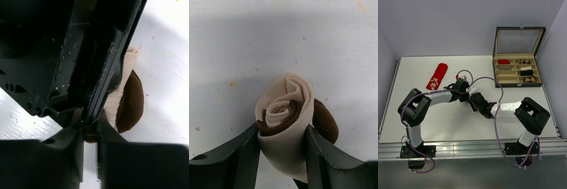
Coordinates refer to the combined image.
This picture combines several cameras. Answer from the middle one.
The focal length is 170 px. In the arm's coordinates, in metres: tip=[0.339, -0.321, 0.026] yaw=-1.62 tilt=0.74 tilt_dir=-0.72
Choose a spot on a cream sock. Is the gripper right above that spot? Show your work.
Cream sock: at (285, 115)
Where the gripper would land: (282, 126)
Error right in the image ≈ -0.004 m
Error up in the image ≈ 0.015 m
Image right, in the arm's axes = (cos(yaw), sin(yaw)) = (cos(-1.62), sin(-1.62)) = (-0.049, -0.999)
Image up, in the arm's axes = (-sin(yaw), cos(yaw)) = (0.999, -0.049)
Move = error right · image right + error up · image up = -0.004 · (-0.049, -0.999) + 0.015 · (0.999, -0.049) = (0.015, 0.003) m
Target = tip + move = (0.339, -0.321) + (0.015, 0.003) = (0.354, -0.318) m
Length of the move = √(0.015² + 0.003²) = 0.015 m
Lined up (within 0.02 m)? 0.015 < 0.02, so yes
